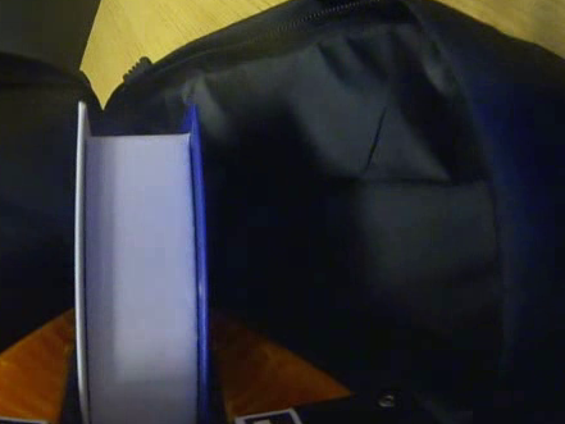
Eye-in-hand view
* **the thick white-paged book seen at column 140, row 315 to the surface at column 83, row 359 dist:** 20 millimeters
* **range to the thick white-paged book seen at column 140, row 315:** 99 millimeters
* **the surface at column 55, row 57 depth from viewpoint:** 518 millimeters
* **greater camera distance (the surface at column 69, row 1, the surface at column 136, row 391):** The surface at column 69, row 1
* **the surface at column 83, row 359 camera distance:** 90 millimeters
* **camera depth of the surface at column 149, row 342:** 98 millimeters
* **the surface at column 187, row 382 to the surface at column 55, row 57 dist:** 617 millimeters
